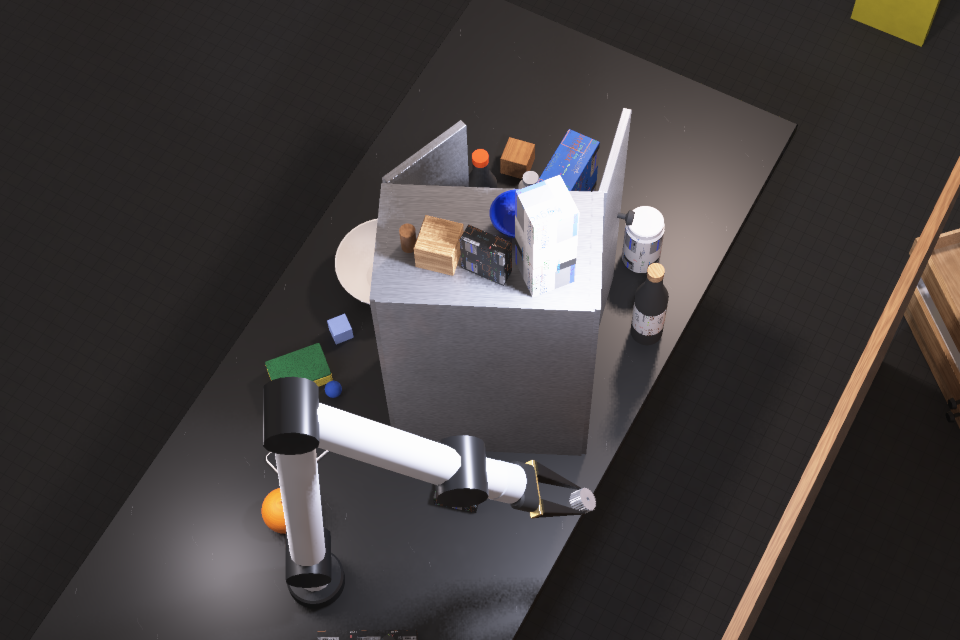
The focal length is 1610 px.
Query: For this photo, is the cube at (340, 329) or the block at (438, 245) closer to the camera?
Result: The block is nearer.
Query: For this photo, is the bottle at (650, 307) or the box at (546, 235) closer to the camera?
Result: The box is nearer.
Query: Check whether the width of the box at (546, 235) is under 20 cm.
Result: yes
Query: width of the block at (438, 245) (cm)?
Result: My estimate is 7 cm.
